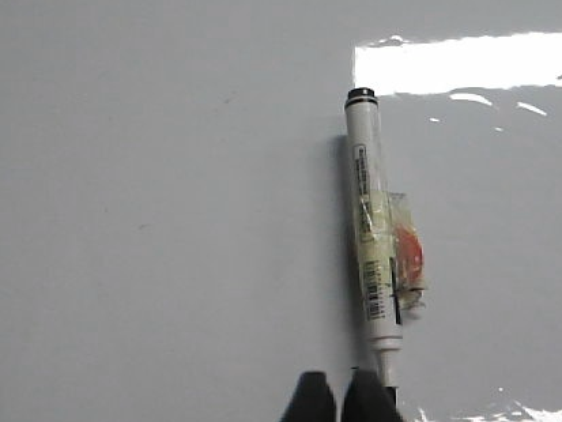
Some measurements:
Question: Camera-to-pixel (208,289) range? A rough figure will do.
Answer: 290 mm

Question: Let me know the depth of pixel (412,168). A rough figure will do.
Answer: 306 mm

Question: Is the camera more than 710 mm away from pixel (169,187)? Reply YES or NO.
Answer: NO

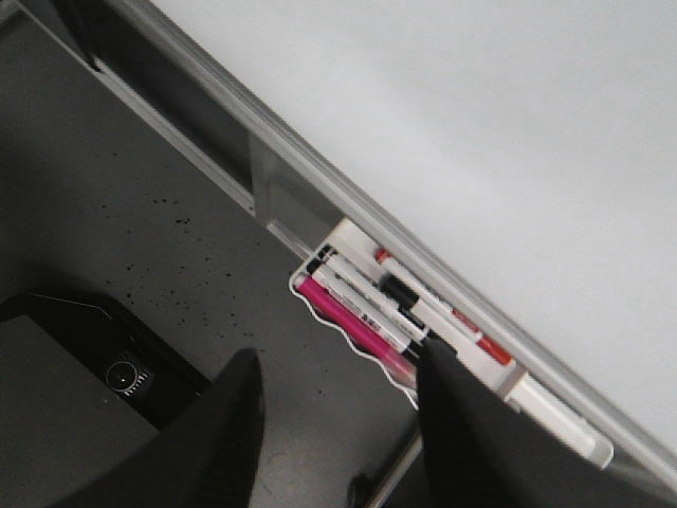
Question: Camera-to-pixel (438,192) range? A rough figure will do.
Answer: 265 mm

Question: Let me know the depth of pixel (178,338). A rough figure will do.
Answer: 1048 mm

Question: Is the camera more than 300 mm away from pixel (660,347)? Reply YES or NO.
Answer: NO

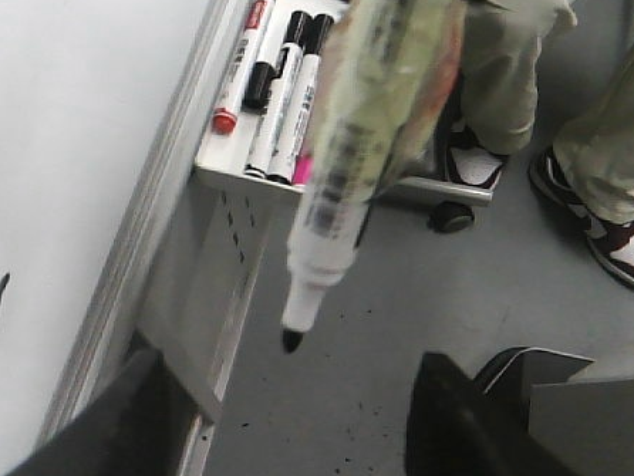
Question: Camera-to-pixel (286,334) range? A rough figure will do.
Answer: 157 mm

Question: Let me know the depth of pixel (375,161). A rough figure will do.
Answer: 131 mm

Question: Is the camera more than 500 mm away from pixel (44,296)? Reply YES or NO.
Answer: NO

